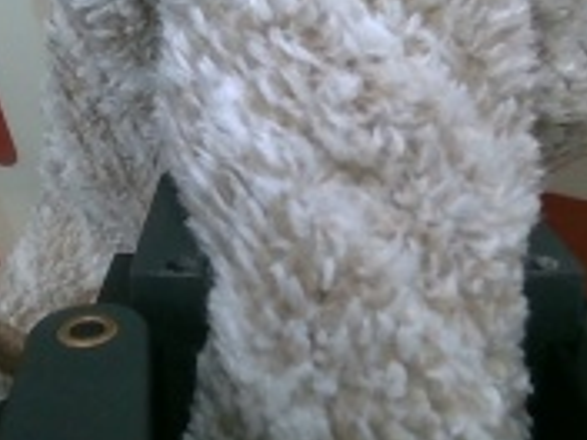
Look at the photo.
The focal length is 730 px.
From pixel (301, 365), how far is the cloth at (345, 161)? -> Around 0.020 m
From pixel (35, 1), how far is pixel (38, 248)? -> Around 0.051 m
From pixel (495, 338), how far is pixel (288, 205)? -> Around 0.024 m
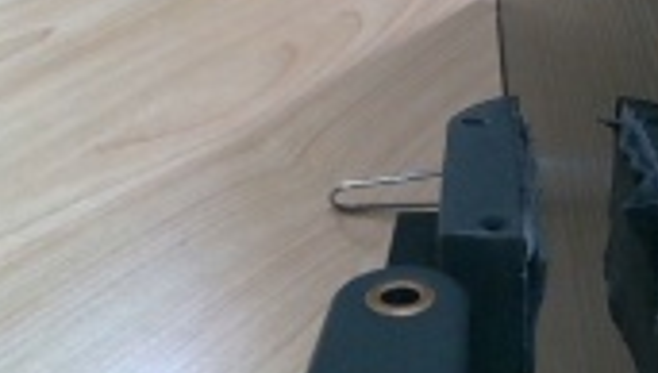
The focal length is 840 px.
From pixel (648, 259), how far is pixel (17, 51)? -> Around 0.299 m
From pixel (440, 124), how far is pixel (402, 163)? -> Around 0.031 m
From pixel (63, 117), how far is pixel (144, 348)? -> Around 0.097 m
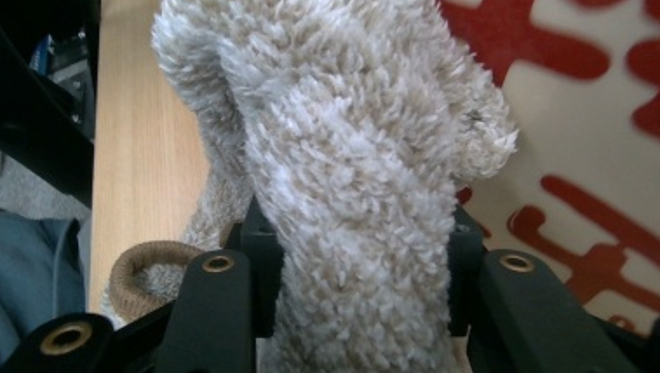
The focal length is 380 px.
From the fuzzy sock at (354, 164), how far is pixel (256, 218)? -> Around 0.026 m
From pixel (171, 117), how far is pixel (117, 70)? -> Around 0.068 m
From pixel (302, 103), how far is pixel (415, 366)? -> Around 0.053 m
